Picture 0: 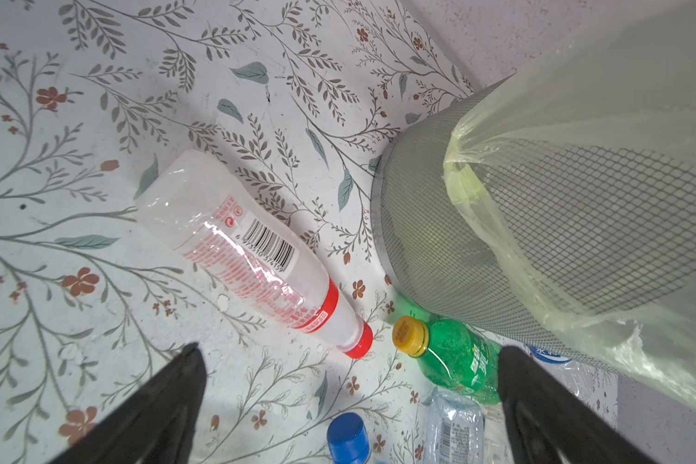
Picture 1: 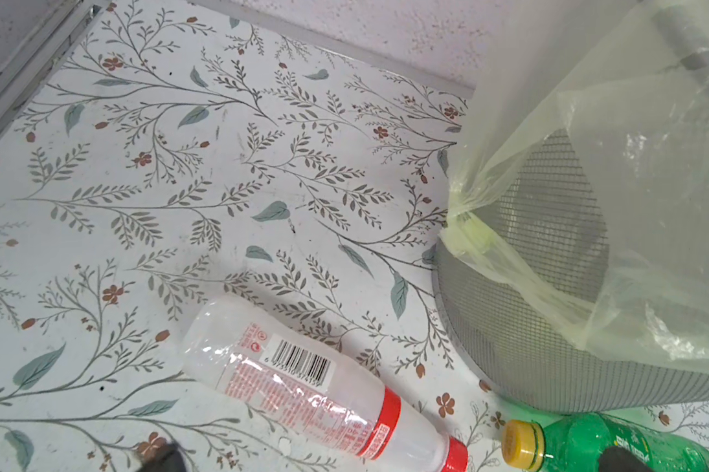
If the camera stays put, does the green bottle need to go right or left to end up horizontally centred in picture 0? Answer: left
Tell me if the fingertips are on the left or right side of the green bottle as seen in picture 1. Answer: left
